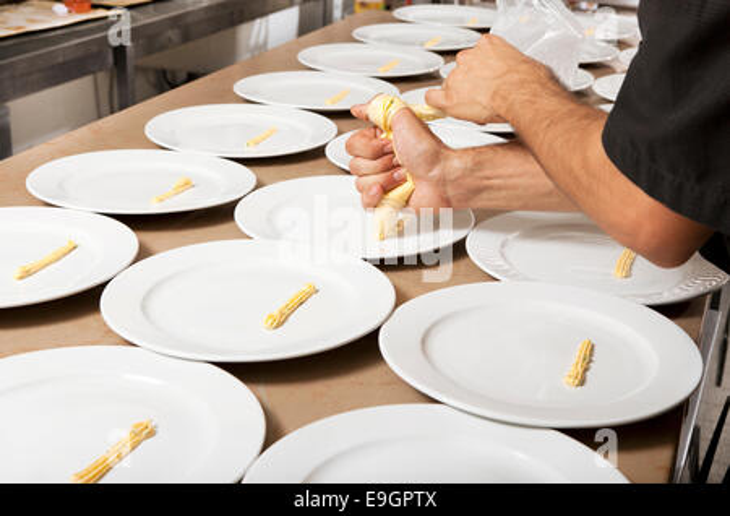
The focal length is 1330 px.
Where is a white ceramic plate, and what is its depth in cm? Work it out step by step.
Location: (425, 450)
Edges: (266, 450), (623, 479)
Size in pixels = √((623 - 266)² + (479 - 450)²) = 358 px
Physical size ≈ 28.5 cm
Distance = focal length × physical size / size in pixels = 1330 × 28.5 / 358 = 105.9 cm
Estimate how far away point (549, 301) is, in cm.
128.3
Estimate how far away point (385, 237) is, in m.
1.42
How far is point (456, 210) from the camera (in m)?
1.50
